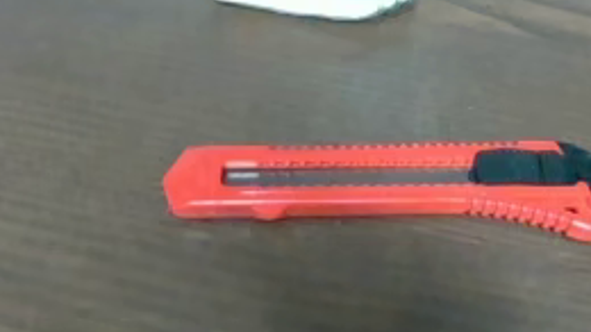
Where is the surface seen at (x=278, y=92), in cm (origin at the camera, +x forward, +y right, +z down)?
(26.8, -0.5, -2.6)

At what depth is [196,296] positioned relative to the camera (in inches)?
8.62

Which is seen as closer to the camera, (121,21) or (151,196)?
(151,196)

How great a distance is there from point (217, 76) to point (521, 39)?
11.9cm

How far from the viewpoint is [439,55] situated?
0.281 meters

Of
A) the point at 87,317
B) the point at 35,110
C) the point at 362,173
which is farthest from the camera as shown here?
the point at 35,110

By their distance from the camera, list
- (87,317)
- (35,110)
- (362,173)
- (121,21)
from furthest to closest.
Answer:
(121,21) → (35,110) → (362,173) → (87,317)

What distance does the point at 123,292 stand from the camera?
220 millimetres

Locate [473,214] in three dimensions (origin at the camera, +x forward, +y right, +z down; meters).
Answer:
(0.233, 0.058, 0.016)

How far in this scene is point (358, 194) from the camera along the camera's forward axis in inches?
9.08

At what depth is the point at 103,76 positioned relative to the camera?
10.69 inches

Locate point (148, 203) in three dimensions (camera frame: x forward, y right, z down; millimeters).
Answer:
(239, -44, 12)

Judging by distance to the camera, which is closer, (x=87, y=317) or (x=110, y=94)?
(x=87, y=317)

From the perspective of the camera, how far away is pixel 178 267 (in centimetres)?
22.5

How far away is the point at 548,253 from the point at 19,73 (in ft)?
0.617

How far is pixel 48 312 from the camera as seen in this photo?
0.217 m

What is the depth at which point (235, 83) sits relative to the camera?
0.271 m

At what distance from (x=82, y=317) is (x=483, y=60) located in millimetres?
168

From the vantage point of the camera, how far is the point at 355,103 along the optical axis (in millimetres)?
266

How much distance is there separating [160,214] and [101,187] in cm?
2.1

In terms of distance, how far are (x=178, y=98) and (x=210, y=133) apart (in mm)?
19

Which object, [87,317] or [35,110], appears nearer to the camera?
[87,317]

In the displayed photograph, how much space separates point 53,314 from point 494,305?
126 millimetres
